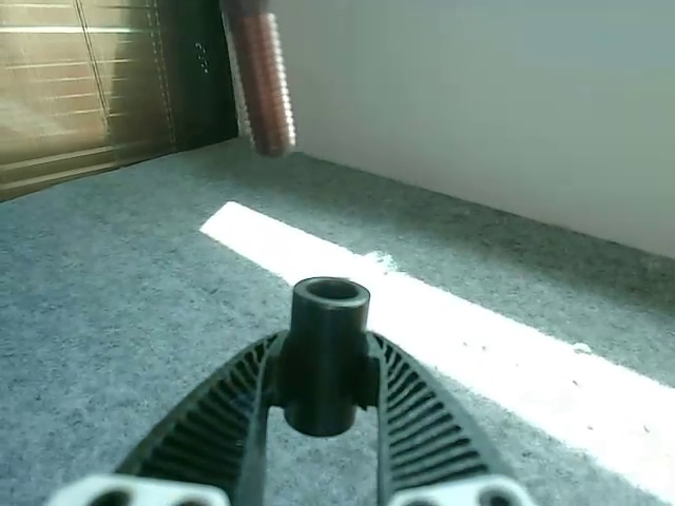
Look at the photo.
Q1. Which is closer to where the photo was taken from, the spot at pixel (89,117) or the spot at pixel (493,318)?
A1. the spot at pixel (493,318)

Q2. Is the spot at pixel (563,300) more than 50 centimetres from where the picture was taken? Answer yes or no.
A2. no

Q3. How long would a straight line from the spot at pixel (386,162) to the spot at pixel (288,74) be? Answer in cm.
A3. 19.9 centimetres

